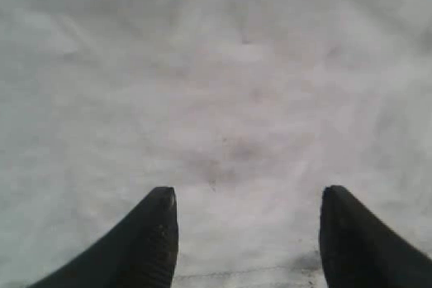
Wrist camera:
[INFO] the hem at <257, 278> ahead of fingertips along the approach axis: 4.2 centimeters.
